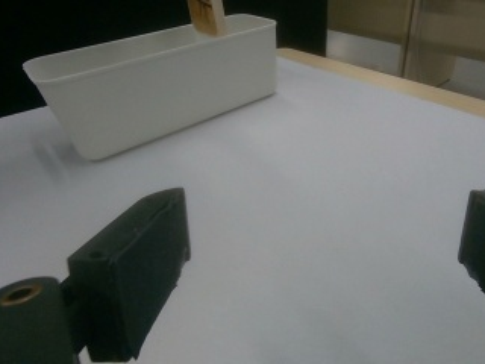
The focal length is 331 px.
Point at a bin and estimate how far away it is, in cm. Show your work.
Position in the image: (161, 74)
Edges: (55, 113), (274, 31)
Apparent size = √((274 - 55)² + (113 - 31)²) = 234 px
Actual size ≈ 26.2 cm
Depth = focal length · actual size / apparent size = 331 · 26.2 / 234 = 37.1 cm
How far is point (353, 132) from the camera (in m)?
0.38
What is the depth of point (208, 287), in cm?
22.6
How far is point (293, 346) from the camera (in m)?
0.19
